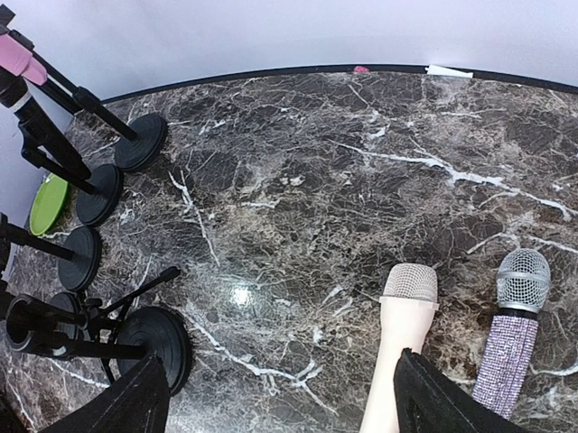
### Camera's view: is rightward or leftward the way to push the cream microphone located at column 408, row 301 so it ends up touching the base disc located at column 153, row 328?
leftward

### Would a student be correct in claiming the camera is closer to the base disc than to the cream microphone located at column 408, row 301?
no

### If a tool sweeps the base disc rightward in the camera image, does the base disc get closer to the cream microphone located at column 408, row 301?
yes

